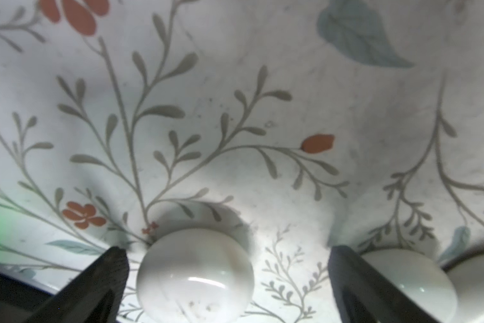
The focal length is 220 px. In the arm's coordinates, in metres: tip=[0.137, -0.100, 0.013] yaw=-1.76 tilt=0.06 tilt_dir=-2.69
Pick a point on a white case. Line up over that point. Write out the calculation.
White case: at (194, 275)
Spot straight below the gripper: (225, 257)
Gap right in the image ≈ -0.012 m
Gap up in the image ≈ 0.007 m (measured in the arm's xy plane; from this camera angle, the point appears below the landing spot)
Image right, in the arm's axes = (cos(yaw), sin(yaw)) = (cos(-1.76), sin(-1.76)) = (-0.188, -0.982)
Image up, in the arm's axes = (-sin(yaw), cos(yaw)) = (0.982, -0.188)
Move = gap right × image right + gap up × image up = -0.012 × (-0.188, -0.982) + 0.007 × (0.982, -0.188) = (0.009, 0.010) m
Goal = tip + move = (0.137, -0.100) + (0.009, 0.010) = (0.146, -0.090) m
Length of the move = √(0.009² + 0.010²) = 0.013 m
Already lined up (within 0.02 m)? 0.013 < 0.02, so yes
